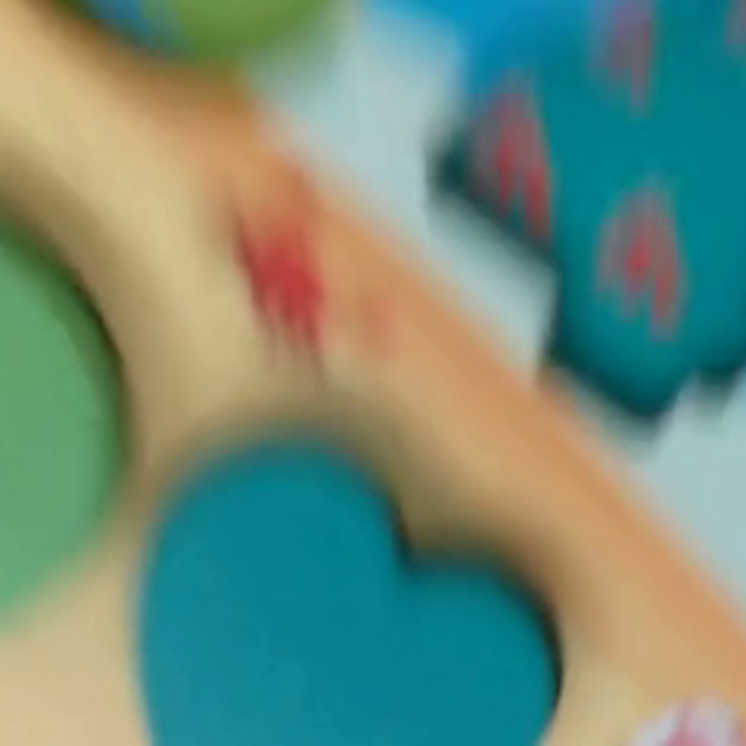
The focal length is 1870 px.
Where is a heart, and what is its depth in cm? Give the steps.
Location: (331, 641)
Edge pixels: (141, 644), (554, 644)
Size in the image = 554 - 141 = 413 px
True size ~ 3.6 cm
Distance = focal length * true size / size in the image = 1870 * 3.6 / 413 = 16.3 cm
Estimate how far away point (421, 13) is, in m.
0.149
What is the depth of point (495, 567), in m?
0.164
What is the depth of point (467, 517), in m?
0.163
